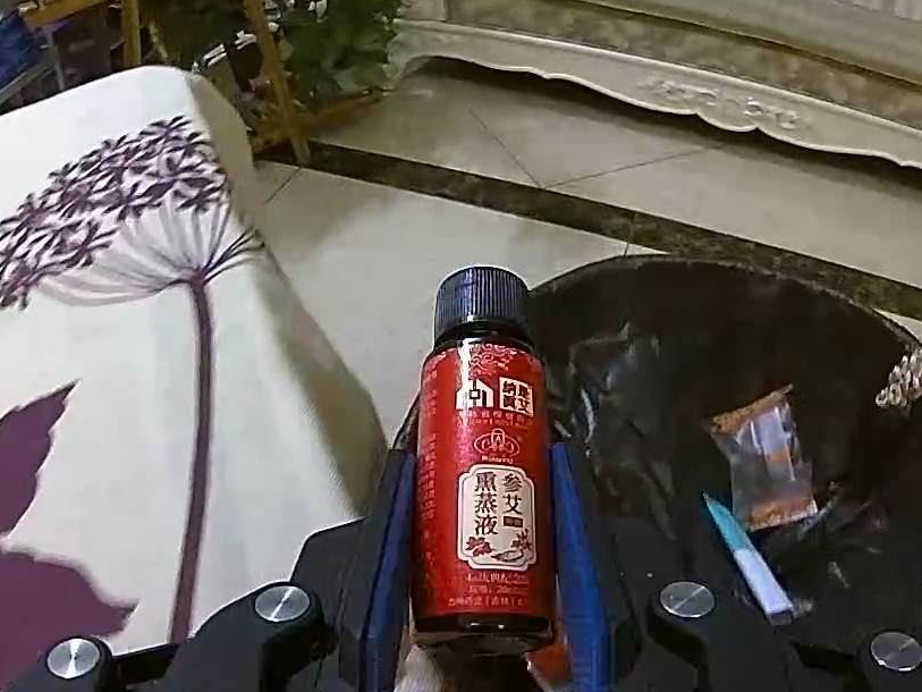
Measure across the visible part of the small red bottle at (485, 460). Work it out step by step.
Real span ~ 2.1 cm
Endpoints: (419, 460), (547, 460)
Span in pixels = 547 - 419 = 128 px
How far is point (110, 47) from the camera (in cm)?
117.2
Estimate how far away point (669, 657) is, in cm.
7.3
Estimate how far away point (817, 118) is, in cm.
131.9
